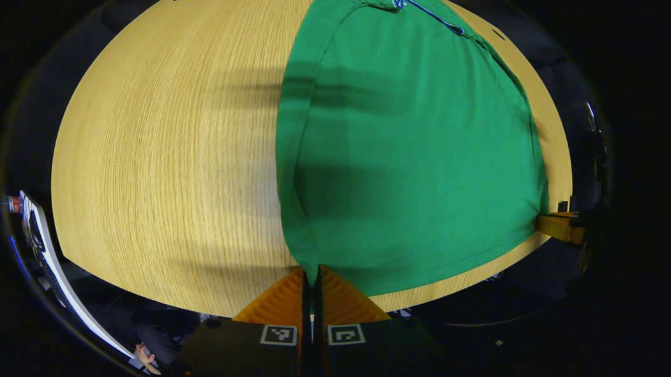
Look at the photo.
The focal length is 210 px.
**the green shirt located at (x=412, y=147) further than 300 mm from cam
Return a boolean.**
False

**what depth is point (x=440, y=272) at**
167 mm

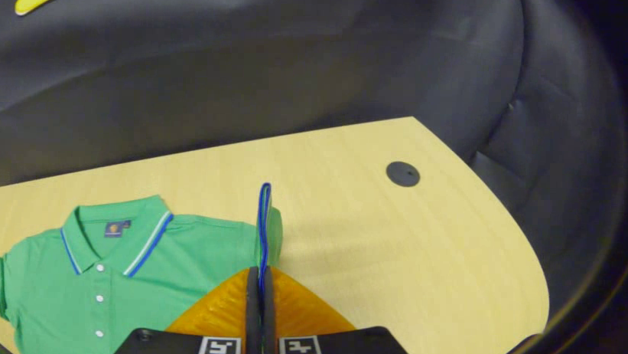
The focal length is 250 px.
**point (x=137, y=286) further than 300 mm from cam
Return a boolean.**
False

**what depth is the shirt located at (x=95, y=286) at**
167 mm

